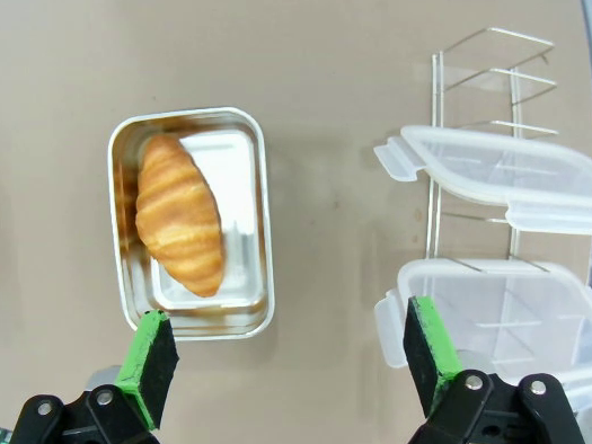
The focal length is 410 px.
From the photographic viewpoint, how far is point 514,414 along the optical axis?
0.08m

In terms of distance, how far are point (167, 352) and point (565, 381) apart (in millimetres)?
268

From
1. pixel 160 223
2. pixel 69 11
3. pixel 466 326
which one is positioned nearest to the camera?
pixel 466 326

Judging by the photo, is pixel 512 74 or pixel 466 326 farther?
pixel 512 74

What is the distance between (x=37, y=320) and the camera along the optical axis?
0.37 meters

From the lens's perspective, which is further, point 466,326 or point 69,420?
point 466,326

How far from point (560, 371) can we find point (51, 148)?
48.7 centimetres

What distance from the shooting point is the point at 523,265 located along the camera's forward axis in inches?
13.92

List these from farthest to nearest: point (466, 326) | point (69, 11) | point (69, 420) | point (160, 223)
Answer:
point (69, 11)
point (160, 223)
point (466, 326)
point (69, 420)

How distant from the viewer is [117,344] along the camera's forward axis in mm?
379

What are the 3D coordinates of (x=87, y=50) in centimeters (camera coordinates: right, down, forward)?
(-20.6, -17.1, 34.7)

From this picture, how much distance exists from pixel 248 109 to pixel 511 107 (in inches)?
10.31

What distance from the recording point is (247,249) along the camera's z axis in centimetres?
37.2

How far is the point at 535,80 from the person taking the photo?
36.3 cm

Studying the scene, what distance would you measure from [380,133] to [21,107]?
36.5 centimetres

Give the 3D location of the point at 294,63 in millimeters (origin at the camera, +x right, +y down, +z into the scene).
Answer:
(0, -145, 357)

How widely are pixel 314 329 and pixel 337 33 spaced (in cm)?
28.1

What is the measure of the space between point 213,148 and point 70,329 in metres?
0.24

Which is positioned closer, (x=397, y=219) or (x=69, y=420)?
(x=69, y=420)

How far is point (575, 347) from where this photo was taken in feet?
0.86

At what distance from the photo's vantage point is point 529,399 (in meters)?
0.08

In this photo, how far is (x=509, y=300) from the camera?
1.032ft

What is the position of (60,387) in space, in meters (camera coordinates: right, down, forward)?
(-0.263, 0.187, 0.383)
